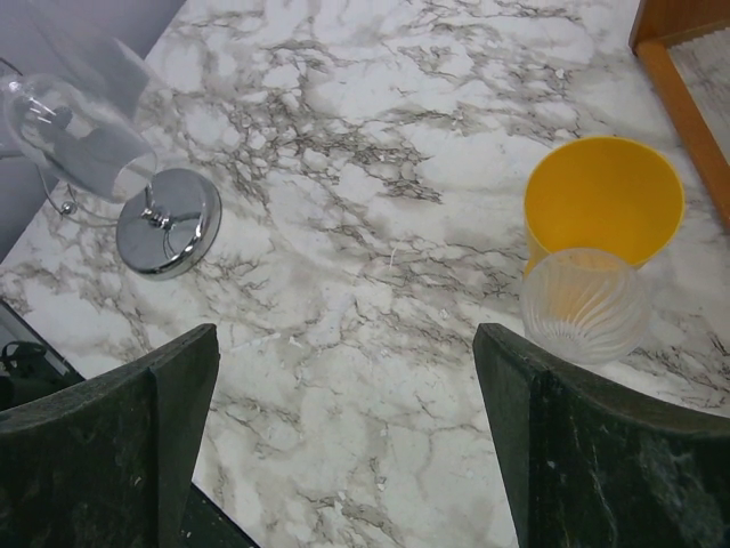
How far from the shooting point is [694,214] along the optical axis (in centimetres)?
38.4

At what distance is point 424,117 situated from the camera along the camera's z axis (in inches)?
19.63

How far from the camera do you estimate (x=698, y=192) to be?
38.8cm

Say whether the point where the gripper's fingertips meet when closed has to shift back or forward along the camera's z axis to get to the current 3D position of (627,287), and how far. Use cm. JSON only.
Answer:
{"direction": "forward", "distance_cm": 4.9}

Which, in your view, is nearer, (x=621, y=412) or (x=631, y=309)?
(x=621, y=412)

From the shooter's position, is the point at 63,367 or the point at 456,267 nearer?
the point at 456,267

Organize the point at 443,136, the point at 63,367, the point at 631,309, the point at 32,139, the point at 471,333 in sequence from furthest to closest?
1. the point at 63,367
2. the point at 443,136
3. the point at 471,333
4. the point at 32,139
5. the point at 631,309

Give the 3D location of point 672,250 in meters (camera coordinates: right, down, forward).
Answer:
(0.262, -0.022, 0.381)

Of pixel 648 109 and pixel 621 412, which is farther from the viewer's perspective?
pixel 648 109

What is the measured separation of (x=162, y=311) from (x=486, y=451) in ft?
1.281

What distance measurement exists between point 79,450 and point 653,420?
0.303 feet

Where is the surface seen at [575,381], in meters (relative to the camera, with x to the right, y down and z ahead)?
(0.043, 0.022, 0.091)

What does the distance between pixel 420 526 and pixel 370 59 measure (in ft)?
1.666

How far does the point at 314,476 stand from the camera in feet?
1.368

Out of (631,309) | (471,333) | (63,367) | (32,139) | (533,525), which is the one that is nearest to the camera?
(533,525)

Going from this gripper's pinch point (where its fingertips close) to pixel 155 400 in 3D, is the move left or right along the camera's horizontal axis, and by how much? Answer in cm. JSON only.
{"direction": "left", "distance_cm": 4.2}

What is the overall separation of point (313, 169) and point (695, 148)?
14.71 inches

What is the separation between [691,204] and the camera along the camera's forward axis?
387 mm

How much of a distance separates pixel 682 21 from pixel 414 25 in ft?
0.911

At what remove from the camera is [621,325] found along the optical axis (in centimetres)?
19.8

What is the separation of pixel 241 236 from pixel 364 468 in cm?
29.0

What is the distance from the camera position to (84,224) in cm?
61.5

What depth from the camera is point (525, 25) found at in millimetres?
495

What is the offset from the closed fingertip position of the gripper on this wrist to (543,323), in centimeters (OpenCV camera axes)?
(8.7, 0.3, 5.5)

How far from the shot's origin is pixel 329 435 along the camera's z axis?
0.424 metres

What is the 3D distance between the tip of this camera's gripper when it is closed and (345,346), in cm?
30.2

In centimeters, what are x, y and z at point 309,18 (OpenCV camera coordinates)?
(-7.8, -34.8, 60.3)
